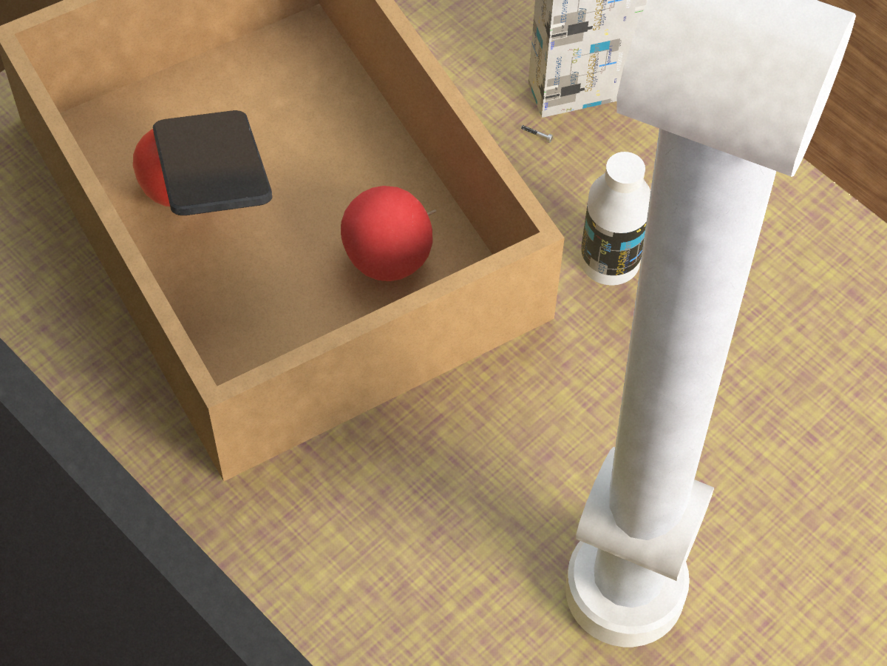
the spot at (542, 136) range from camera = 1.56 m
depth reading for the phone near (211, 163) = 1.41 m
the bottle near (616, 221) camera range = 1.41 m
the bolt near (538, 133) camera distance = 1.56 m
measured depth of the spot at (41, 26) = 1.47 m
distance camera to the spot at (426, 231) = 1.45 m
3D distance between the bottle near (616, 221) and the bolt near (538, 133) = 0.18 m
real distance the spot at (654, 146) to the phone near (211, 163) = 0.40 m
